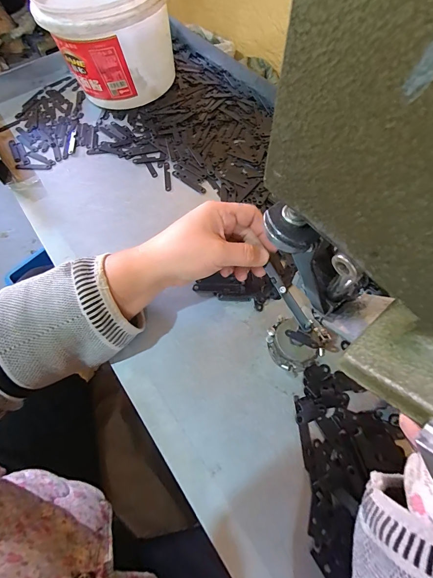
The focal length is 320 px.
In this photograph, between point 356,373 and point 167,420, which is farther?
point 167,420

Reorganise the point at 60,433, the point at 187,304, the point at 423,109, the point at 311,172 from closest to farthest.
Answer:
the point at 423,109 → the point at 311,172 → the point at 187,304 → the point at 60,433

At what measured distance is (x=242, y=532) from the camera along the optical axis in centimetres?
29.0

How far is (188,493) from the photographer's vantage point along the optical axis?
298 millimetres

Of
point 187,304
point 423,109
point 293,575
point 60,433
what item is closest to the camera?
point 423,109

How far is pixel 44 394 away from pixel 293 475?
44.1 centimetres

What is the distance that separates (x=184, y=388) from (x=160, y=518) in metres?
0.323

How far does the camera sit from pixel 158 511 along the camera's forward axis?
551 mm

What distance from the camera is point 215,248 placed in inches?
10.73

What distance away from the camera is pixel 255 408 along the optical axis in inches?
12.51

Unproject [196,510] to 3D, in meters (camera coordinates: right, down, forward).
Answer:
(-0.015, 0.163, 0.294)

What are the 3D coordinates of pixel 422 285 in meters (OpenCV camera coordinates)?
(0.056, -0.003, 0.089)

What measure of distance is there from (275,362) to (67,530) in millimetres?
225

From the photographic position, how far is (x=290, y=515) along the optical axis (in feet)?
0.959

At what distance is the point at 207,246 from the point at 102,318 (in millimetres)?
108

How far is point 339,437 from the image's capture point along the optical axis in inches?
12.03

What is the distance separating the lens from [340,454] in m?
0.301

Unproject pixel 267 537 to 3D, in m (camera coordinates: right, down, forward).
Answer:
(0.038, 0.177, 0.289)

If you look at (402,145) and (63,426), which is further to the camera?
(63,426)

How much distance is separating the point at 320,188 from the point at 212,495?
0.279m

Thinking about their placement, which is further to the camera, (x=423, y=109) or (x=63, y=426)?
(x=63, y=426)

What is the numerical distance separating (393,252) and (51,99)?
0.600 metres

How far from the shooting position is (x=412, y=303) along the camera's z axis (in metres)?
0.097
